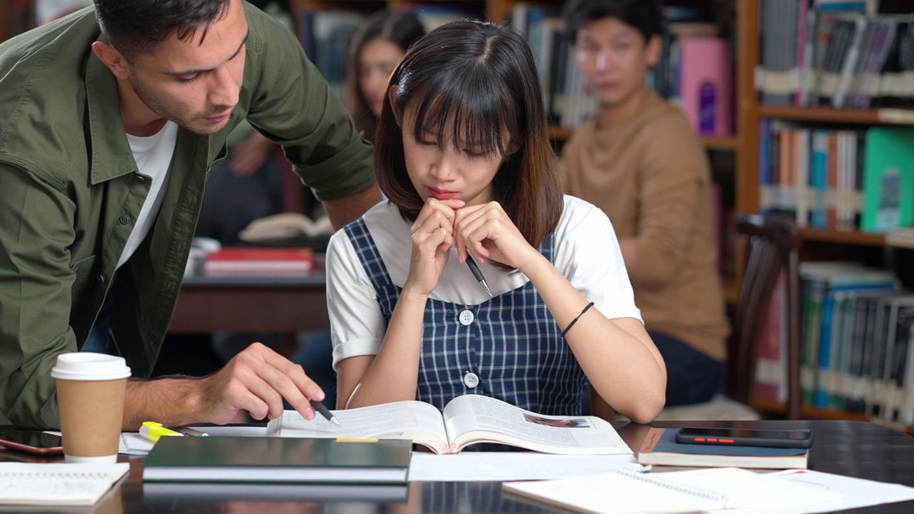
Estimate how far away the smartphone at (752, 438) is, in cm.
287.0
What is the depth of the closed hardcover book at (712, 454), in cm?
281.9
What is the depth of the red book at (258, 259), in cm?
429.0
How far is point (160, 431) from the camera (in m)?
2.928
